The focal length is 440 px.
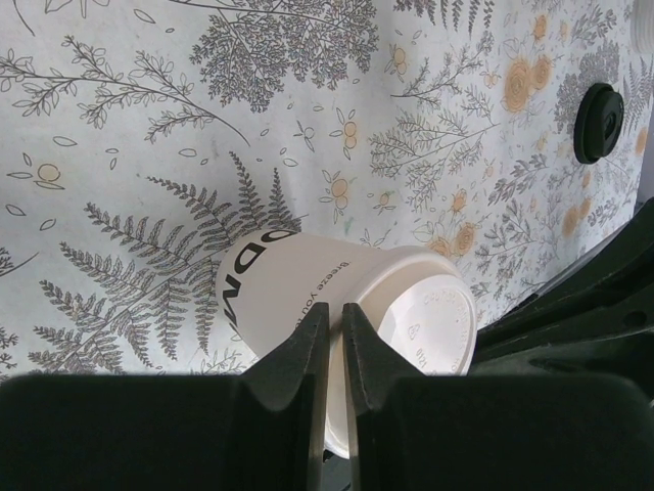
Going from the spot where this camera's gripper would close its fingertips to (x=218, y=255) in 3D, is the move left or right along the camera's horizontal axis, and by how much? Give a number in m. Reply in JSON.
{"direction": "left", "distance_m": 0.062}

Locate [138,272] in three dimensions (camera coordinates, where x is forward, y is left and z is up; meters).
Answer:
(0.214, 0.091, -0.013)

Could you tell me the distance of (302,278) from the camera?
0.183 metres

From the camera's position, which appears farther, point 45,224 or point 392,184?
point 392,184

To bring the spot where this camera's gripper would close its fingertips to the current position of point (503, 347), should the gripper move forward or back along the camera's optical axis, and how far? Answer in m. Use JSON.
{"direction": "forward", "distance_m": 0.052}

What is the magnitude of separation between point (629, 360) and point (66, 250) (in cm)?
24.9

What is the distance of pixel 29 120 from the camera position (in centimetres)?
17.4

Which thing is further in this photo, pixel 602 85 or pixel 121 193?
pixel 602 85

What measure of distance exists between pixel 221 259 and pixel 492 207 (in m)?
0.267

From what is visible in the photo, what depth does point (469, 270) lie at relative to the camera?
1.324 ft

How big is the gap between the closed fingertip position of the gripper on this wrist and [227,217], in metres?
0.110

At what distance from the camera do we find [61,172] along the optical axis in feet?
0.606

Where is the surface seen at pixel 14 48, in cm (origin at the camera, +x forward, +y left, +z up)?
(16.6, 11.6, 7.3)

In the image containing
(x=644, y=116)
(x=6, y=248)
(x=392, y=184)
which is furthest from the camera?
(x=644, y=116)

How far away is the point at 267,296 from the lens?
0.195 meters

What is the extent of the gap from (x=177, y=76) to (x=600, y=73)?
1.563 ft

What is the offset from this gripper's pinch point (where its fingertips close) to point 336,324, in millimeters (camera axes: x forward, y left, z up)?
(7, 0, -8)

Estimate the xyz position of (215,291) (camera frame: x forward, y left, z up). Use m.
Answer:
(0.241, 0.061, -0.025)

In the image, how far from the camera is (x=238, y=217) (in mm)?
241

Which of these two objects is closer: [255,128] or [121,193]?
[121,193]

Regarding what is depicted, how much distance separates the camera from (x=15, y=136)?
0.566 feet

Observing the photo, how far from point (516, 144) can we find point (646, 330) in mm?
273

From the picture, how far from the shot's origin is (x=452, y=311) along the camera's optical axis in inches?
7.23

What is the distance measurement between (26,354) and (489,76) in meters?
0.357

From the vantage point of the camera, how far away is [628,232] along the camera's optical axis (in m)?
0.194

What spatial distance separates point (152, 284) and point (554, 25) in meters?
0.406

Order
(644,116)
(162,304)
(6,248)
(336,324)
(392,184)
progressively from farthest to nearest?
(644,116)
(392,184)
(162,304)
(6,248)
(336,324)
